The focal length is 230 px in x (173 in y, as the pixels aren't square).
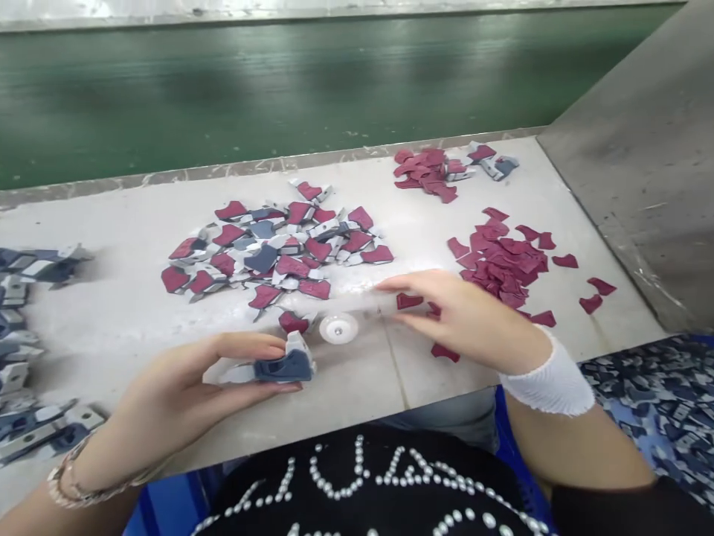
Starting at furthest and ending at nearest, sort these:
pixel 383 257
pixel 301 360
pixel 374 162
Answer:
pixel 374 162, pixel 383 257, pixel 301 360

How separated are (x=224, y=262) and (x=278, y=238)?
0.274ft

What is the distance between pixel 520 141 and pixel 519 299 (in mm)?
325

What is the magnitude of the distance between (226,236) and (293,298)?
0.402 ft

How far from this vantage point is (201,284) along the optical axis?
24.8cm

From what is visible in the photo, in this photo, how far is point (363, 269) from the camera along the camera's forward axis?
28.5 cm

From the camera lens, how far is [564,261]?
0.300m

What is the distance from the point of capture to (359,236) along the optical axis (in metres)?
0.281

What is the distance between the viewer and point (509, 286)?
279 millimetres

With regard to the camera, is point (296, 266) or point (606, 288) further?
point (606, 288)

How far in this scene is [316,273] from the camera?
0.256 m

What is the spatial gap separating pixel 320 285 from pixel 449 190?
0.246m

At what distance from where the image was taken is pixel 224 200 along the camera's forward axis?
297mm

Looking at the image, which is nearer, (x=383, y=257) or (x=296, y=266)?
(x=296, y=266)

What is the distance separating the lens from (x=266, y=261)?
242 millimetres

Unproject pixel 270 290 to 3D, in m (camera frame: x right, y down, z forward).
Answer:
(-0.095, 0.032, 0.260)

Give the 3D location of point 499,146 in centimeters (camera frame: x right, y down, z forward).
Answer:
(22.0, -24.8, 34.4)

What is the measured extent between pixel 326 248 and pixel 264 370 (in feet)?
0.516

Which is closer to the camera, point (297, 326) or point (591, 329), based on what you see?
point (297, 326)

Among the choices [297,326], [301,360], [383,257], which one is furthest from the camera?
[383,257]

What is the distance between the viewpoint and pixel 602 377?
0.463 metres

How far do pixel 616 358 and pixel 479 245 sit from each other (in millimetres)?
461

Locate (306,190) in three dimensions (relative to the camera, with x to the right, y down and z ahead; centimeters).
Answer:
(-6.4, -13.0, 29.2)
